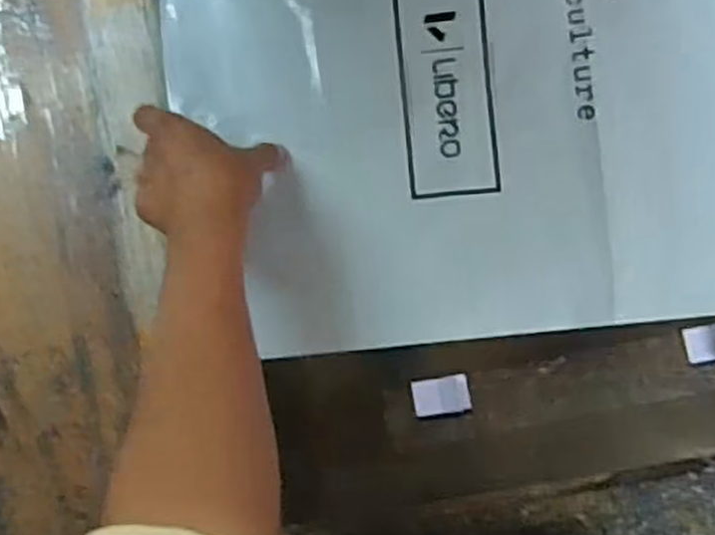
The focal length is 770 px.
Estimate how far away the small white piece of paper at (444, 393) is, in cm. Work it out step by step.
Edge pixels: (412, 402), (470, 393)
Real size ~ 4.7 cm
Size in pixels = sqrt((470 - 412)**2 + (402 - 393)**2) = 59 px
Distance = focal length * real size / size in pixels = 770 * 4.7 / 59 = 61.3 cm
